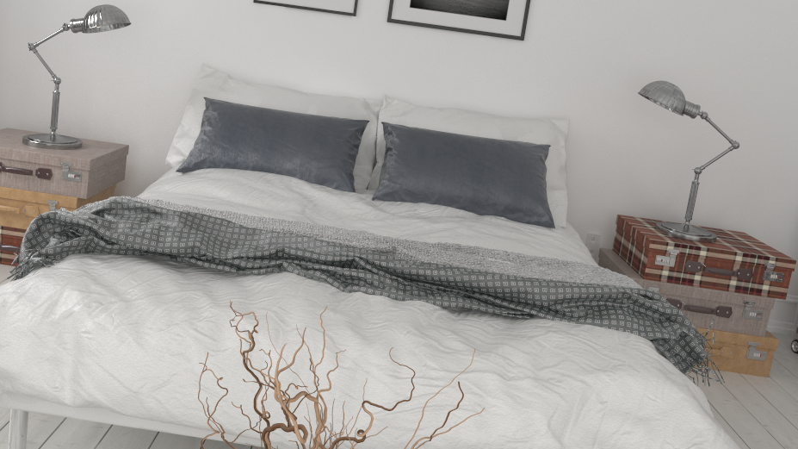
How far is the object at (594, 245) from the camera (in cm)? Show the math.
Edges: (598, 234), (596, 262)
Real size ≈ 15.3 cm
Size in pixels = √((598 − 596)² + (262 − 234)²) = 28 px
Focal length ≈ 760 px
Depth = focal length × real size ÷ size in pixels = 760 × 15.3 ÷ 28 = 415.3 cm
